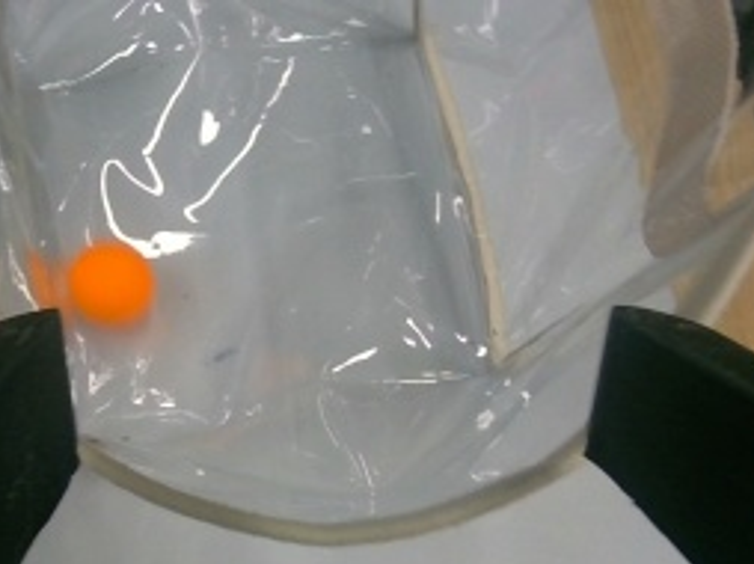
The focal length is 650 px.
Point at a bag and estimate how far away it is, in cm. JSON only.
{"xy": [405, 179], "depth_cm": 35.2}
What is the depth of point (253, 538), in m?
0.311
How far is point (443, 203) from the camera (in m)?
0.351
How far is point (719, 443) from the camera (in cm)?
7.9
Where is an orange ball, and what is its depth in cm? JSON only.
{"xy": [111, 274], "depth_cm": 29.4}
